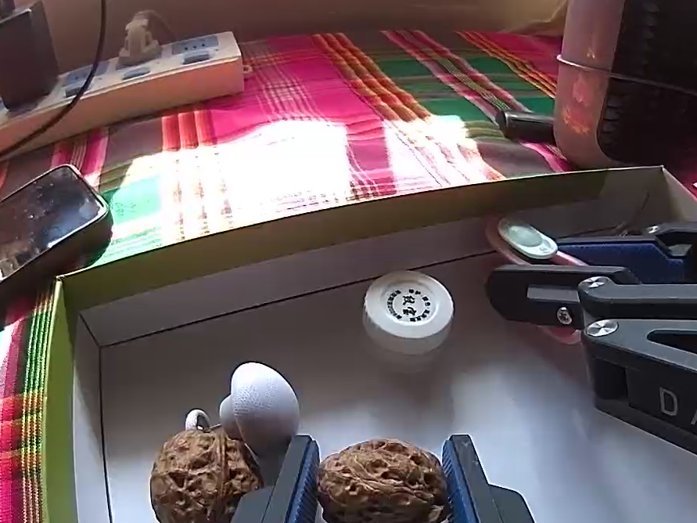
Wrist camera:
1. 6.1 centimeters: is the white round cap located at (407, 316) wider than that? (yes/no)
no
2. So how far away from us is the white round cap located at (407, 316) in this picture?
0.14 meters.
